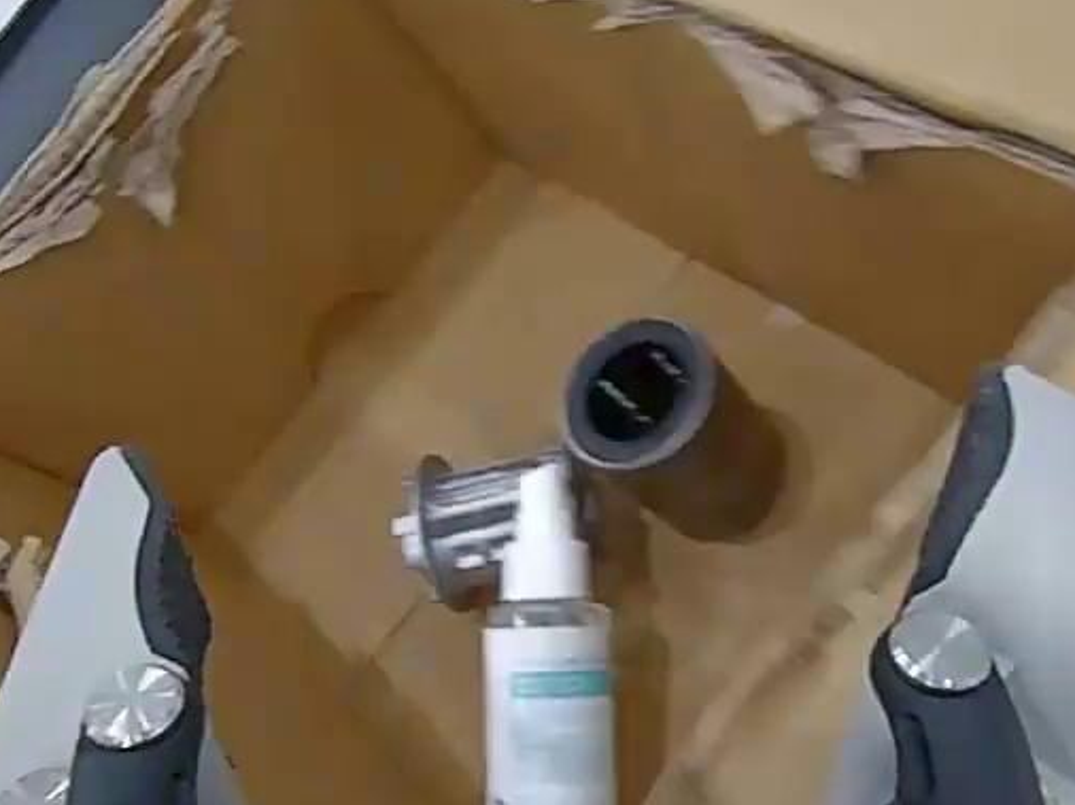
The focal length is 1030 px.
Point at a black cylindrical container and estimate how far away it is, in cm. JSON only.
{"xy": [678, 427], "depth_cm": 29.4}
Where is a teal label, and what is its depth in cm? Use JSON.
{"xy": [544, 742], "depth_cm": 30.3}
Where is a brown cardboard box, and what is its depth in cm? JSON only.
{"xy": [678, 158], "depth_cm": 31.1}
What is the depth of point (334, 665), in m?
0.393
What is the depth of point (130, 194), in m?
0.347
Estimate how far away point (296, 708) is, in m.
0.355
